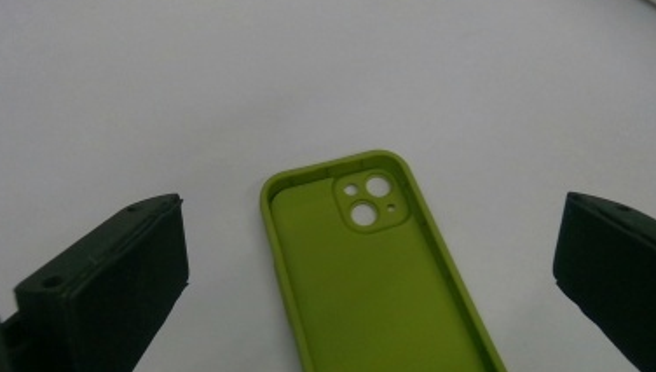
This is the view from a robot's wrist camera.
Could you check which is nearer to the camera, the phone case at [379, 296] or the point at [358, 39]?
The phone case at [379, 296]
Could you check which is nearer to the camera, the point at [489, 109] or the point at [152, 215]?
The point at [152, 215]
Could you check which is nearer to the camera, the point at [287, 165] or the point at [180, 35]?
The point at [287, 165]
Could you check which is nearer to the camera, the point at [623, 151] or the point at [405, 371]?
The point at [405, 371]
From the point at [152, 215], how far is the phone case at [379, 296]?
11.6 cm
